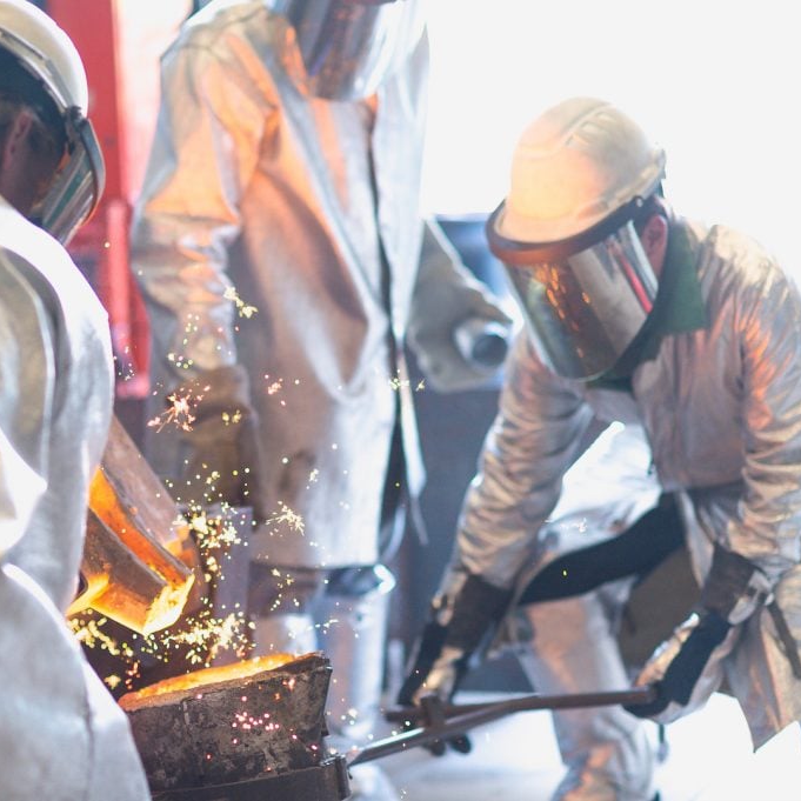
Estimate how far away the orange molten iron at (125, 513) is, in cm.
464.7
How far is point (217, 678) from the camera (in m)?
4.646
